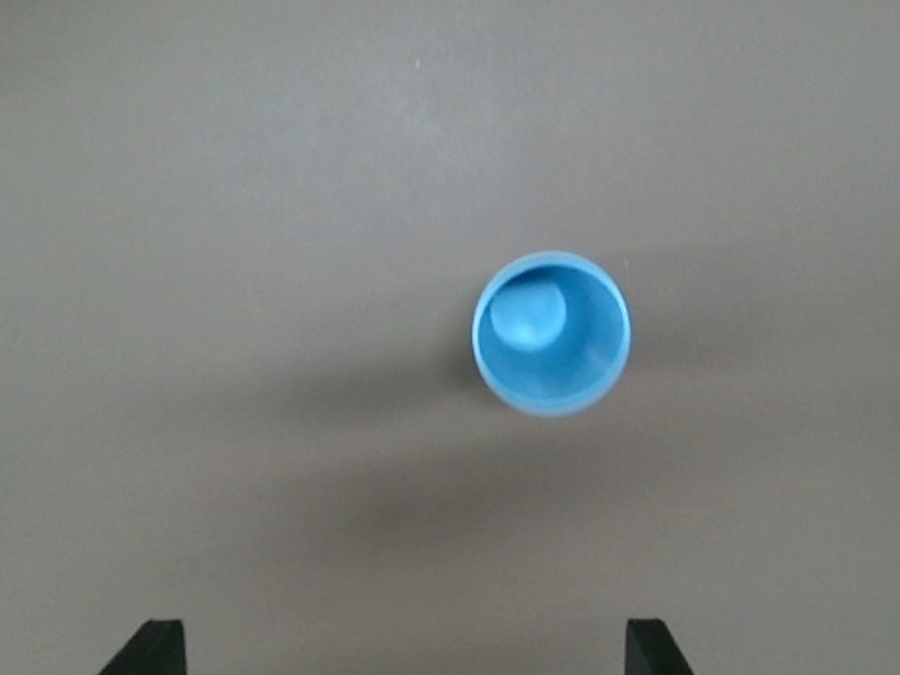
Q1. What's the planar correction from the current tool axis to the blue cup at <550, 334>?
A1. right: 3 in, up: 2 in

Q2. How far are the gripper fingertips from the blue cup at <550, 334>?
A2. 13 in

